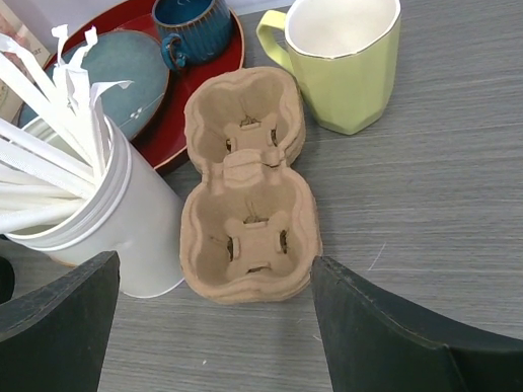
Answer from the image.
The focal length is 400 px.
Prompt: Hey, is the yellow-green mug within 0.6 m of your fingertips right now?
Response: Yep

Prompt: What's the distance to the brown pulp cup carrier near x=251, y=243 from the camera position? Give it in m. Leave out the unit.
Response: 0.338

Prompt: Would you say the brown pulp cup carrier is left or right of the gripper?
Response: right

